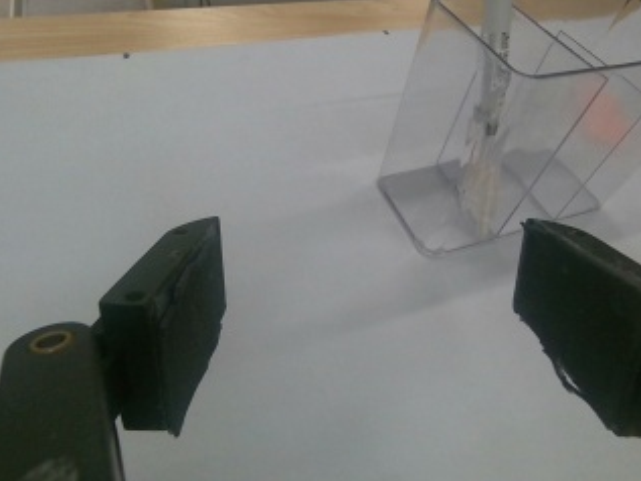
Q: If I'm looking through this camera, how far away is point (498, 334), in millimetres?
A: 195
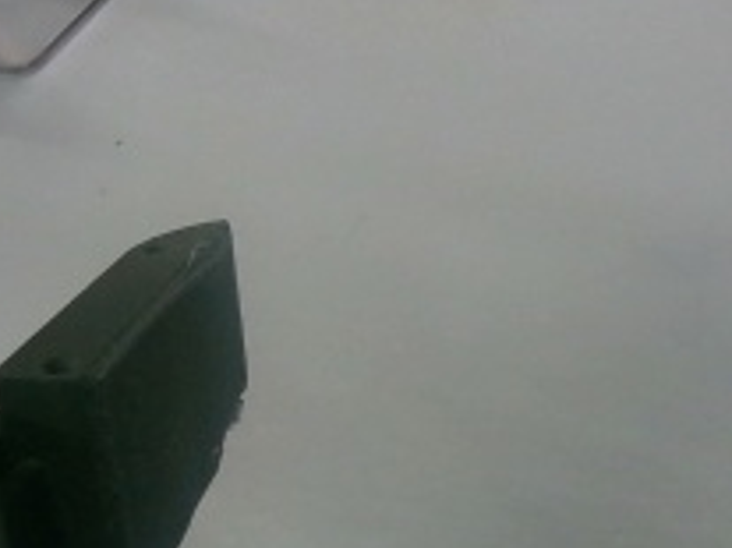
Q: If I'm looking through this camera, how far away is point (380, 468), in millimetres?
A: 154
